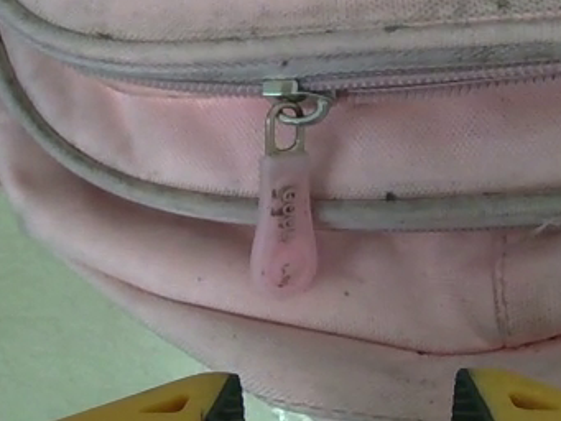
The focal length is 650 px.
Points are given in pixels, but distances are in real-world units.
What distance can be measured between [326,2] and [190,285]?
0.219 feet

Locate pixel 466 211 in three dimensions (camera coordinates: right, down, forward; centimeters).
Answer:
(3.4, 0.0, 11.6)

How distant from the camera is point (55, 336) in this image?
0.254 m

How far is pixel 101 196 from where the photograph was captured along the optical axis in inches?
6.01

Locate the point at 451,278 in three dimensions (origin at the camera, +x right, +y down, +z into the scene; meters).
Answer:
(0.034, 0.014, 0.126)

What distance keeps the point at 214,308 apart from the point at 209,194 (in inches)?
1.00

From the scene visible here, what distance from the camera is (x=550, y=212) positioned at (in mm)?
112

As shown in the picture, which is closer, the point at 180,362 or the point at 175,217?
the point at 175,217

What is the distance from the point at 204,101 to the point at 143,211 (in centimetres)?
3.3

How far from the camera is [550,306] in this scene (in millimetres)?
120

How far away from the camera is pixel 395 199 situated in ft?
0.393

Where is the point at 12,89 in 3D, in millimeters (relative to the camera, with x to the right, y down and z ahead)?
(-62, -29, 156)

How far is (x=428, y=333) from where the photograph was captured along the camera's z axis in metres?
0.128

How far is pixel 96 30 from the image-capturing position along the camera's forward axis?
127 millimetres

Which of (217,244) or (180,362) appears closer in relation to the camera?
(217,244)

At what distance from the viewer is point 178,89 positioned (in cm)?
12.7

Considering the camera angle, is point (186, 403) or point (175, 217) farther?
point (175, 217)

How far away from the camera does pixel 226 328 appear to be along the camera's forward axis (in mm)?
141

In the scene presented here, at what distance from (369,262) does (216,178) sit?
0.035 meters

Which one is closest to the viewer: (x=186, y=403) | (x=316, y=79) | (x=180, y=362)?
(x=186, y=403)

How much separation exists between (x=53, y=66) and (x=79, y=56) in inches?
0.93

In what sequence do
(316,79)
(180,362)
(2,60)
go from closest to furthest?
(316,79)
(2,60)
(180,362)

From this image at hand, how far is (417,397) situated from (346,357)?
0.016 meters
